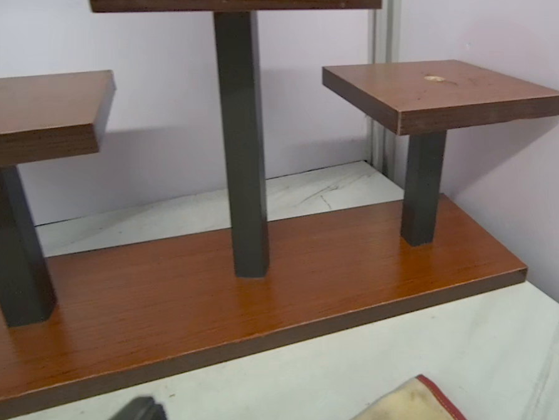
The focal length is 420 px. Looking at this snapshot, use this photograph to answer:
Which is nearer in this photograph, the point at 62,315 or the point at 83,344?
the point at 83,344

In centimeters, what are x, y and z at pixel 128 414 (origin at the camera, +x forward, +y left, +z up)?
(9.5, 2.9, -3.8)

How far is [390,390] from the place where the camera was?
0.29 meters

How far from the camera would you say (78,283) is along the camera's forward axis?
390mm

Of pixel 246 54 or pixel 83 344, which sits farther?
pixel 83 344

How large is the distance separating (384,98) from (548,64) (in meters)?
0.16

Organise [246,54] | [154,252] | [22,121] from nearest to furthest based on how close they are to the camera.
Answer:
[22,121], [246,54], [154,252]

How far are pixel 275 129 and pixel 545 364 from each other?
0.38 meters

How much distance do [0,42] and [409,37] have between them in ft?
1.35

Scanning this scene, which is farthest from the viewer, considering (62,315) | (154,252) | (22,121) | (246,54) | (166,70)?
(166,70)

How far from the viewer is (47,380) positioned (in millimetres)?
309

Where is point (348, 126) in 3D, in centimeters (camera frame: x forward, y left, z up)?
(57.2, -9.8, 10.9)

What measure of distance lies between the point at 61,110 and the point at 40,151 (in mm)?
38

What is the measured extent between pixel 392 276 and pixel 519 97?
172 millimetres

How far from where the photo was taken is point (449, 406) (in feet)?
0.85

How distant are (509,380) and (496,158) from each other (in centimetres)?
19.8

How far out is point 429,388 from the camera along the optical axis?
0.27 metres

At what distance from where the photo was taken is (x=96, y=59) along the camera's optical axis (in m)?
0.46

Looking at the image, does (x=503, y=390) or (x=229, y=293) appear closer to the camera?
(x=503, y=390)

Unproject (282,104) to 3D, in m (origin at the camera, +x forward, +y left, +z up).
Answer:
(0.534, -0.007, 0.126)

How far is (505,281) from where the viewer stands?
13.76 inches

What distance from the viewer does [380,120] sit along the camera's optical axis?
0.28 m

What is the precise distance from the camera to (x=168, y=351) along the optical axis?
12.47 inches
